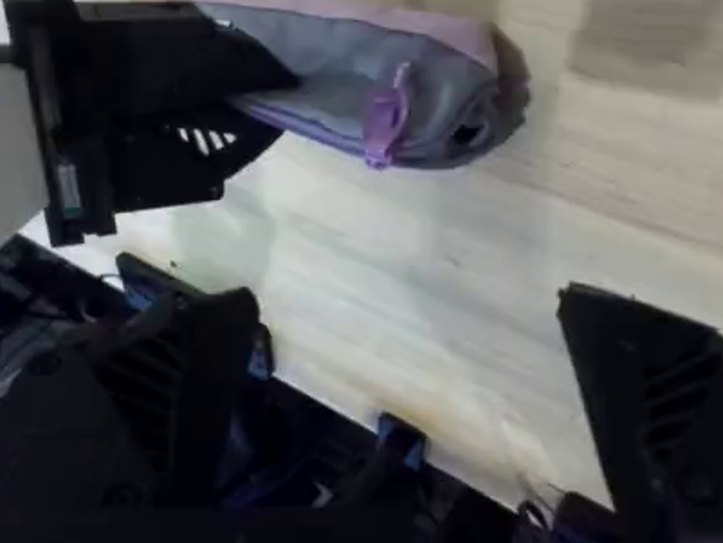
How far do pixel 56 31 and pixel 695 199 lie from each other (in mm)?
292

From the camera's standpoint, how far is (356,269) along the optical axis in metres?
0.504

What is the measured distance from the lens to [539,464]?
0.502m

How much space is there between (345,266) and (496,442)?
0.184 meters

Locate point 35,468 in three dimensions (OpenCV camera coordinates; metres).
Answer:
(-0.056, 0.034, 0.119)

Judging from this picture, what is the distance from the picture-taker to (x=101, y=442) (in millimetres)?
123

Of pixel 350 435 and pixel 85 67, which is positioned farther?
pixel 350 435

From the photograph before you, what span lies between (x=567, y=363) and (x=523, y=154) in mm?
150

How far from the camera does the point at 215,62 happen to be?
29.8 centimetres

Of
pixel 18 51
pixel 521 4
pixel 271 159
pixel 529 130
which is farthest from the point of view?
pixel 271 159

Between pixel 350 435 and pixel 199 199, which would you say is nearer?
pixel 199 199

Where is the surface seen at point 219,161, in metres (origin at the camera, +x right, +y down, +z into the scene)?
(-0.068, -0.053, 0.322)

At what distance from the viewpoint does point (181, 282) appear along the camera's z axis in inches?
26.39

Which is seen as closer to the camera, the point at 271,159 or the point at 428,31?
the point at 428,31

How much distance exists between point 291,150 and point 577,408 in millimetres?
269

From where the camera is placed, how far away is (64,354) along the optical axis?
14.6 centimetres

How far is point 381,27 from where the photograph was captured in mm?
330

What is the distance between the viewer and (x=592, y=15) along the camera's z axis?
30.0 centimetres

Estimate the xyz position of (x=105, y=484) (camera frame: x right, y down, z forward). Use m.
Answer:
(-0.043, 0.036, 0.115)

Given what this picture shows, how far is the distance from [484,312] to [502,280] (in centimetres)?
3.5

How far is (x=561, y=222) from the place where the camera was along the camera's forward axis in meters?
0.371

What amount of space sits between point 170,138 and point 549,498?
399 mm

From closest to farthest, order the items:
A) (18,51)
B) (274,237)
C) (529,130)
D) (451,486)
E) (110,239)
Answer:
(18,51), (529,130), (274,237), (451,486), (110,239)
